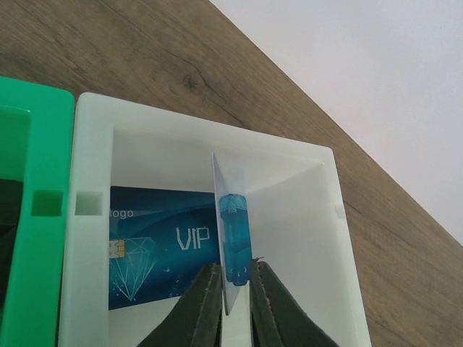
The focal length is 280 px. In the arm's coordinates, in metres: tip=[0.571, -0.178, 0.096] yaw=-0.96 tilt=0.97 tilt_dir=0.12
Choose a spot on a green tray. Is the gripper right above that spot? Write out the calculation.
Green tray: at (36, 112)
Going straight down, the gripper lands at: (162, 282)
Offset right in the picture: about -0.066 m
Offset up in the picture: about 0.044 m
Picture right, in the arm's axes = (cos(yaw), sin(yaw)) = (cos(-0.96), sin(-0.96)) = (0.574, -0.819)
Picture up, in the arm's axes = (-sin(yaw), cos(yaw)) = (0.819, 0.574)
Move = offset right * picture right + offset up * picture up = -0.066 * (0.574, -0.819) + 0.044 * (0.819, 0.574) = (-0.002, 0.079) m
New position = tip + move = (0.571, -0.178) + (-0.002, 0.079) = (0.569, -0.099) m
Length of the move = sqrt((-0.002)^2 + 0.079^2) = 0.079 m
Lined up (within 0.02 m)? 0.079 >= 0.02, so no
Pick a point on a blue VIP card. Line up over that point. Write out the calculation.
Blue VIP card: at (163, 230)
Going straight down, the gripper lands at: (162, 282)
Offset right in the picture: about -0.002 m
Offset up in the picture: about 0.026 m
Picture right, in the arm's axes = (cos(yaw), sin(yaw)) = (cos(-0.96), sin(-0.96)) = (0.574, -0.819)
Picture up, in the arm's axes = (-sin(yaw), cos(yaw)) = (0.819, 0.574)
Move = offset right * picture right + offset up * picture up = -0.002 * (0.574, -0.819) + 0.026 * (0.819, 0.574) = (0.020, 0.017) m
New position = tip + move = (0.571, -0.178) + (0.020, 0.017) = (0.591, -0.161) m
Length of the move = sqrt(0.020^2 + 0.017^2) = 0.026 m
Already lined up (within 0.02 m)? 0.026 >= 0.02, so no
